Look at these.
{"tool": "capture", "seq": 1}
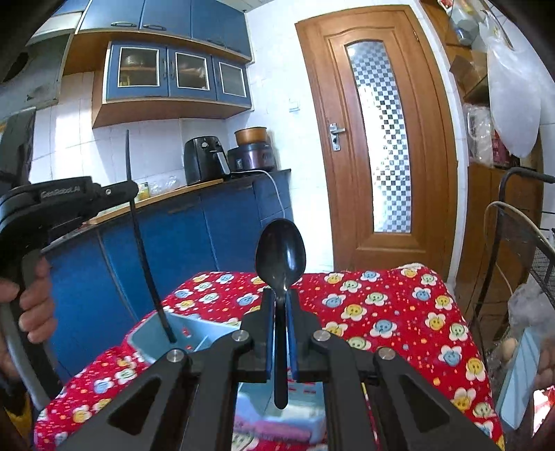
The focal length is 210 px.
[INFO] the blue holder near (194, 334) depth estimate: 0.20 m
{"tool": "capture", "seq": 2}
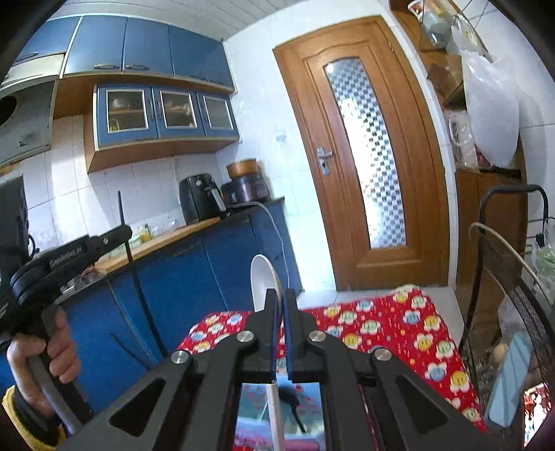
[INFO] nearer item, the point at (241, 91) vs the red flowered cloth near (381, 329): the red flowered cloth near (381, 329)
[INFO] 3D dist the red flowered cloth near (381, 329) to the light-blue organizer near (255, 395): 0.25 m
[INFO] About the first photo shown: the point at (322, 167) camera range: 1.33 m
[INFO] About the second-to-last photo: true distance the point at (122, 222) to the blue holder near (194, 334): 0.61 m
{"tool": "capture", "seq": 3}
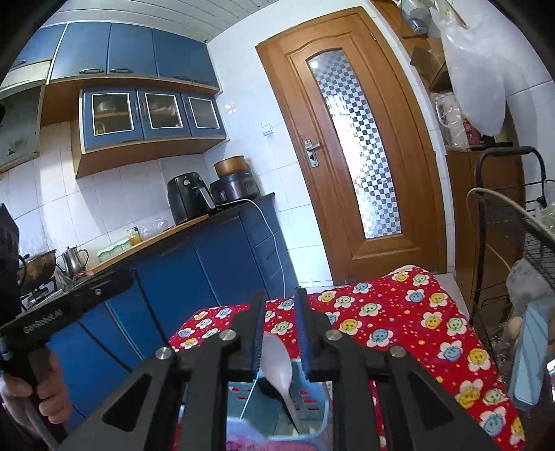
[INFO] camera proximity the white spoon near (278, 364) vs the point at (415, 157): the white spoon near (278, 364)
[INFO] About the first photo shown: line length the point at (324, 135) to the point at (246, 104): 0.64 m
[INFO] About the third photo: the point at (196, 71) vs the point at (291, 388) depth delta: 0.95 m
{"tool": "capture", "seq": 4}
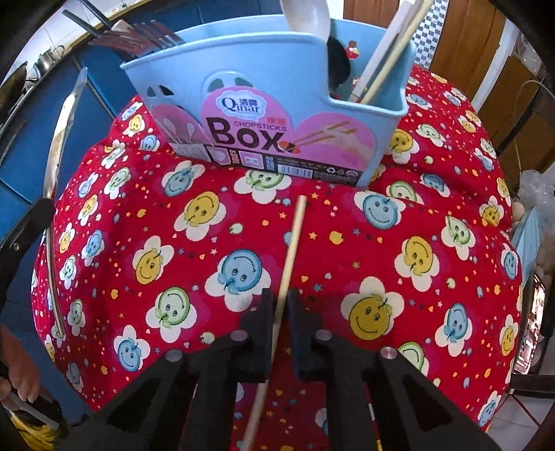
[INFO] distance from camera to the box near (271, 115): 0.11 m
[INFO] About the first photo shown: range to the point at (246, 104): 1.33 m
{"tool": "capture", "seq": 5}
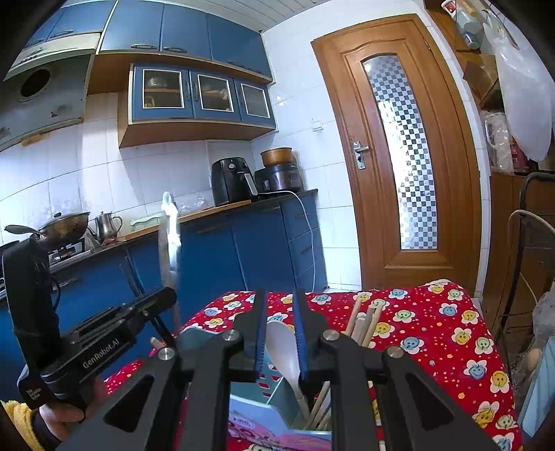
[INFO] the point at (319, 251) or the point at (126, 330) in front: the point at (126, 330)
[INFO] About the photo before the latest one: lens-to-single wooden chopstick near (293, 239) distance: 0.13 m
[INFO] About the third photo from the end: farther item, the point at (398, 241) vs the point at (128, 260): the point at (398, 241)
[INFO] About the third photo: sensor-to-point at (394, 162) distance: 1.07 m
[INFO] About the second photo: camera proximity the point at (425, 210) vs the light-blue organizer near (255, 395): the light-blue organizer near (255, 395)
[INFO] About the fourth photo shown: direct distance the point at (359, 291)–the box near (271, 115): 0.12 m
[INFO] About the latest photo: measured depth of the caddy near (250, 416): 0.12 m
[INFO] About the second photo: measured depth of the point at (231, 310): 1.05 m
